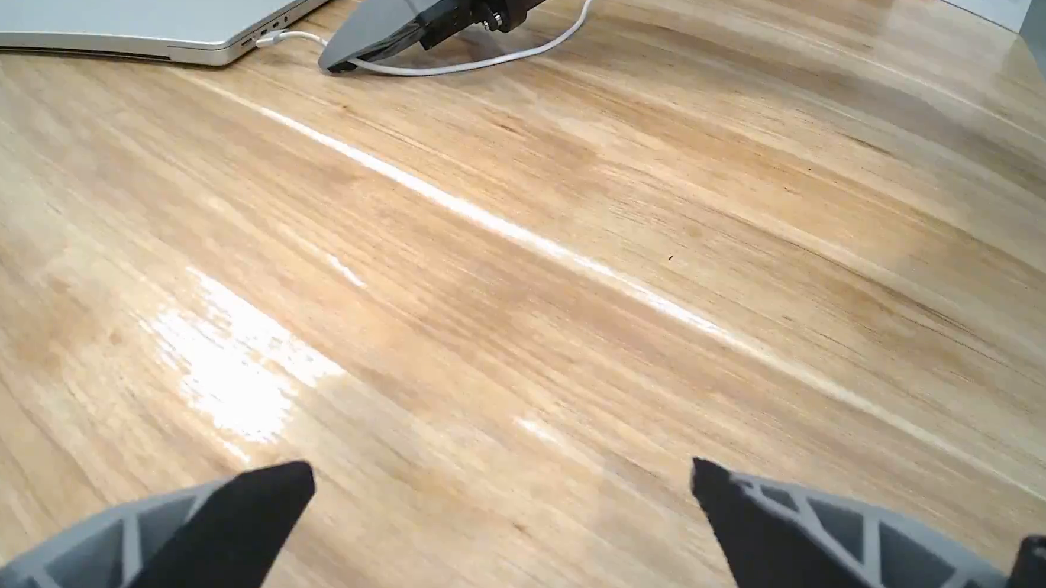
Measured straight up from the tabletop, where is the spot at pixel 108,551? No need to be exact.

6 cm.

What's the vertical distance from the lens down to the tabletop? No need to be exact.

14 cm.

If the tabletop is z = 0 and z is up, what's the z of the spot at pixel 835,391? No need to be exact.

0 cm.

